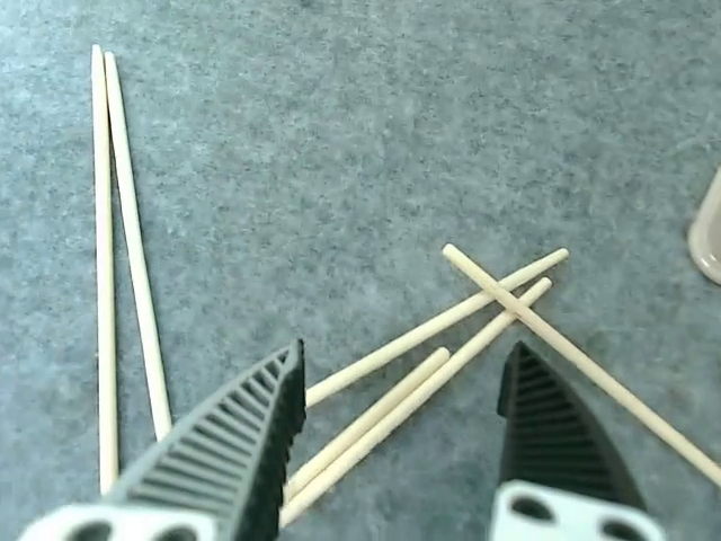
The z-distance from the camera to the point at x=71, y=165 is 17.8cm.
The distance from the point at x=67, y=223 to the point at x=71, y=165 is 2.1cm.
The camera sees the point at x=116, y=285 at a depth of 17.3cm.
distance from the point at x=33, y=338 to the point at x=245, y=343 is roughly 6.8cm
